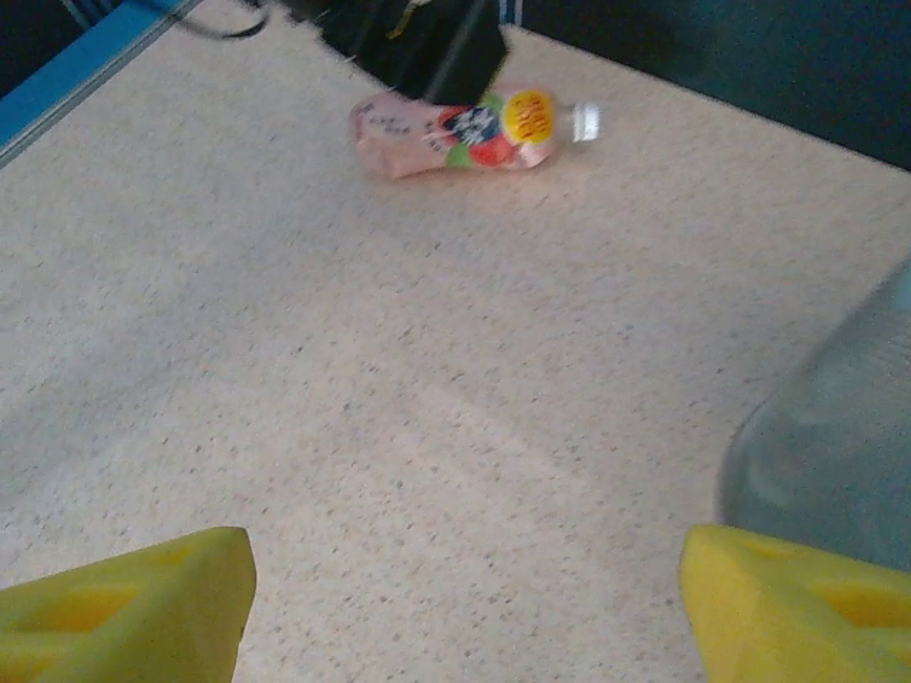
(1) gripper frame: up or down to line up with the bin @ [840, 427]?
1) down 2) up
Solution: 1
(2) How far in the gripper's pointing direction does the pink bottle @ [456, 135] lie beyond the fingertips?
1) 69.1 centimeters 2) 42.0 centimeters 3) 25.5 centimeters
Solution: 2
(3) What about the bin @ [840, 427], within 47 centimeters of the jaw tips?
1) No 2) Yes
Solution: 2
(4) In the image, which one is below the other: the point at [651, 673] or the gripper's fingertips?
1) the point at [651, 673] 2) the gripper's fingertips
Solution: 1
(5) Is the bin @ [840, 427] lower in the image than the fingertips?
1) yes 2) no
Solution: 2
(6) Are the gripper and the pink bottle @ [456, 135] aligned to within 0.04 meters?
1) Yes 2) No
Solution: 1
